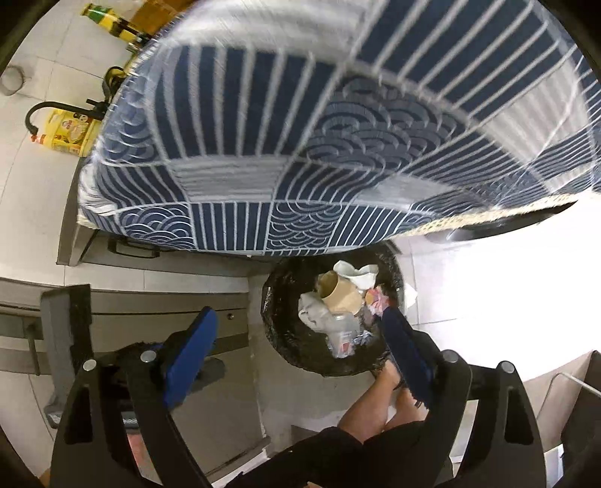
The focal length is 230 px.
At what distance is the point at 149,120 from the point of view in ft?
0.255

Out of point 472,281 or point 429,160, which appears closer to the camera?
point 429,160

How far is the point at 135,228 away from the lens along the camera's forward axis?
0.178 m

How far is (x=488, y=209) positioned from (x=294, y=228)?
9.22 inches

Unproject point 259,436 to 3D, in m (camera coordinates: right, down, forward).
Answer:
(-0.217, 1.070, 0.981)

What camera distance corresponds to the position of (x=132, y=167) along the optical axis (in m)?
0.107

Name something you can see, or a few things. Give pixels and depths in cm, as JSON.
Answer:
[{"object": "black liner", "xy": [274, 319], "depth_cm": 41.4}, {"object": "brown paper cup", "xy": [342, 295], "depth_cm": 39.7}]

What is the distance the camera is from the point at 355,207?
0.730 ft

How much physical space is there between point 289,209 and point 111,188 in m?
0.157

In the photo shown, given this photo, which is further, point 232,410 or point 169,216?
point 232,410

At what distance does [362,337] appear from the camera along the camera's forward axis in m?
0.383

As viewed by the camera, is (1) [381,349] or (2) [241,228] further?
(1) [381,349]

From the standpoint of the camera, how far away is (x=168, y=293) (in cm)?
74.9

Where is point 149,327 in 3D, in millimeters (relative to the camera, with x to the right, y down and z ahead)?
(-520, 275, 657)

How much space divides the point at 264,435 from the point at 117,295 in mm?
1107

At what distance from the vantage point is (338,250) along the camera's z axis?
0.286 metres

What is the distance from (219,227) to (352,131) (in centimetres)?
15.8

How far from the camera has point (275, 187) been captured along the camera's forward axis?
0.174 meters
